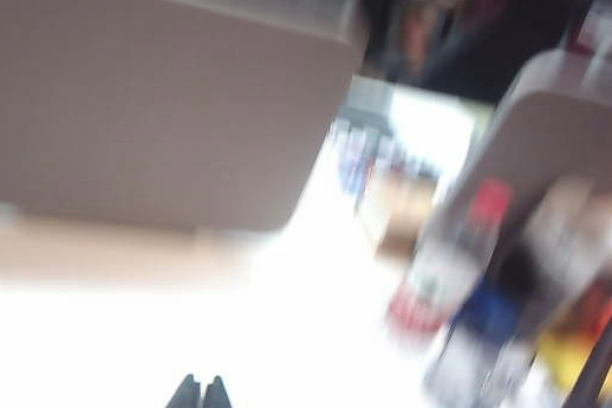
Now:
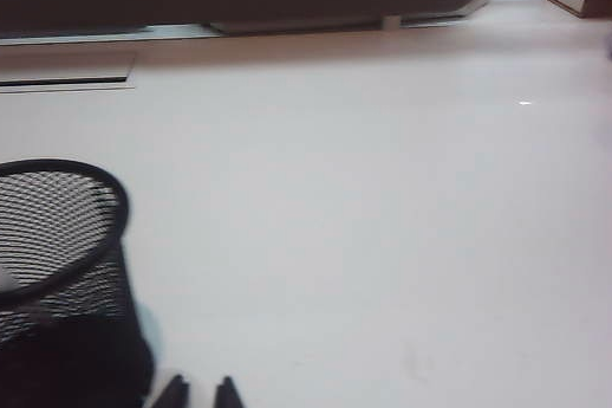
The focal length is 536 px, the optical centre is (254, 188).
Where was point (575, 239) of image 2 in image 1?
out of view
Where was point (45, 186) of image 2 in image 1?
out of view
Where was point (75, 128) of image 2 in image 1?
out of view
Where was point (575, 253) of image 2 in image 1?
out of view
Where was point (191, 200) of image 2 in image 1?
out of view
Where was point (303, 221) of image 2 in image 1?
out of view
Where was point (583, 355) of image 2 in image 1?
out of view
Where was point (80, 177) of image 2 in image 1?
out of view
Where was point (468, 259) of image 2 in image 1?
out of view
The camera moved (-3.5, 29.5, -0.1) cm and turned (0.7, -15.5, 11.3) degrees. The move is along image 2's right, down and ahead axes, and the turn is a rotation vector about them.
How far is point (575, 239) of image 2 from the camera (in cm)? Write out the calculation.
Same point in image 1: out of view, so can't triangulate
Depth by eye ≈ 33.5 cm
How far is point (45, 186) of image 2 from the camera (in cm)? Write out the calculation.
Same point in image 1: out of view, so can't triangulate
Depth by eye ≈ 24.1 cm
